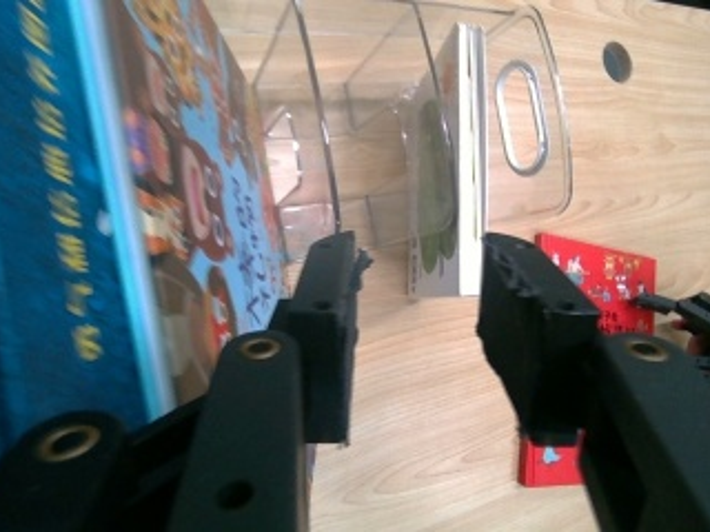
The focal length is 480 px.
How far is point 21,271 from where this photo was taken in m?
0.088

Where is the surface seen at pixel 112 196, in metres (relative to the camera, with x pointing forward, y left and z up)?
(0.116, 0.058, 0.017)

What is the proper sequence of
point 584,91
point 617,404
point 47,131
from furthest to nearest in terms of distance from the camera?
1. point 584,91
2. point 47,131
3. point 617,404

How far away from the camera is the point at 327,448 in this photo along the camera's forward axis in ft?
1.259

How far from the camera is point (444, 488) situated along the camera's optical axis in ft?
1.388

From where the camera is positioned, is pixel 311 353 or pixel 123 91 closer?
pixel 311 353

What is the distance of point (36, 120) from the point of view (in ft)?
0.323

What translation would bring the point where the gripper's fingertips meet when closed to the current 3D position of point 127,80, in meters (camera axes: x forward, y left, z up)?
(0.023, 0.078, 0.058)

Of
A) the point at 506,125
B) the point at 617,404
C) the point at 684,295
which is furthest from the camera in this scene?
the point at 684,295

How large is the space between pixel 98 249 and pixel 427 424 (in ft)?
1.196

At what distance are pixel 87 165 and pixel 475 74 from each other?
0.263m

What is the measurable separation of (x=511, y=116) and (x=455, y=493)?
0.325 m

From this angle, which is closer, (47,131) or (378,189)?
(47,131)

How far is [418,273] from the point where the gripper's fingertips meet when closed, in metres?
0.282

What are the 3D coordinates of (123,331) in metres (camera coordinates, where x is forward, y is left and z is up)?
(0.109, 0.052, -0.015)

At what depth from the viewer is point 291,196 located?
38.8 centimetres

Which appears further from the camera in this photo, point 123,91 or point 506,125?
point 506,125

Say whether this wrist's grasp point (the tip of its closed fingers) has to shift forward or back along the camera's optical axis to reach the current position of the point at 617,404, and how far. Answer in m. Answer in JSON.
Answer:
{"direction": "back", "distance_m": 0.048}

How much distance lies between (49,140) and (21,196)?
0.053ft

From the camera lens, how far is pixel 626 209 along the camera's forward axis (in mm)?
546

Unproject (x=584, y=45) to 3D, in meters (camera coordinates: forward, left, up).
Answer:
(0.540, -0.265, 0.254)

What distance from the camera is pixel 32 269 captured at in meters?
0.090

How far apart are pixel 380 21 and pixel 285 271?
0.606 ft

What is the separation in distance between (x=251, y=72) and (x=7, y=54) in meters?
0.311

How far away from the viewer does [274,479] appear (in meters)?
0.051

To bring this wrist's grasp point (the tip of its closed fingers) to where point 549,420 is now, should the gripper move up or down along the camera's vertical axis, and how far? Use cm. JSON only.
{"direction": "down", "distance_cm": 2.0}

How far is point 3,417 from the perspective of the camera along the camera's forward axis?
7.8cm
